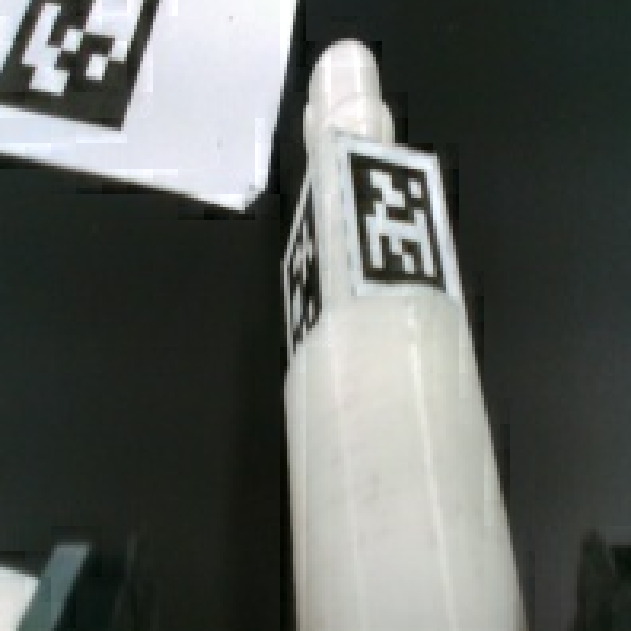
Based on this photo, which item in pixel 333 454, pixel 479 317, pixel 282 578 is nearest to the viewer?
pixel 333 454

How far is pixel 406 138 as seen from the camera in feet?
0.540

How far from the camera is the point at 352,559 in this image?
85 millimetres

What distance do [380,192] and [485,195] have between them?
2.44 inches

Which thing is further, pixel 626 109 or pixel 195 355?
pixel 626 109

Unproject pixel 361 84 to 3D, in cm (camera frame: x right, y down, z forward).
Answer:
(1.2, -3.3, 12.9)

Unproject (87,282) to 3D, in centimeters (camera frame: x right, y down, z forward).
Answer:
(-6.6, -0.5, 15.0)

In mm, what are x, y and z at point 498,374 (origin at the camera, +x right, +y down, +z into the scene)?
(51, 9, 137)

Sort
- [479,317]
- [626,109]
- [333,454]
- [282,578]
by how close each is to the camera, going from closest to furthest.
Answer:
[333,454] → [282,578] → [479,317] → [626,109]

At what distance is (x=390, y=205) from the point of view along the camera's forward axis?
0.109 metres

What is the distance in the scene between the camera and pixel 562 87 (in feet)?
0.559

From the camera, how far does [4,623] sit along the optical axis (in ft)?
0.346

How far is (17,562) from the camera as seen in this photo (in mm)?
125

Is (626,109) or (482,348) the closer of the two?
(482,348)

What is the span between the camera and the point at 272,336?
5.62 inches

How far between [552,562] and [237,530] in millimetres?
78

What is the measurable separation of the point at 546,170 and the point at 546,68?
0.027 metres

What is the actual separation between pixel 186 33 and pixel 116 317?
6.8cm

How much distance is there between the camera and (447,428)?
0.090 metres

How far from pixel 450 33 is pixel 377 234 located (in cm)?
9.6

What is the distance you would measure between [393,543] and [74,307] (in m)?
0.106

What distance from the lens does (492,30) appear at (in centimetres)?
18.0

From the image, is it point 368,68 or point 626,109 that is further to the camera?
point 626,109
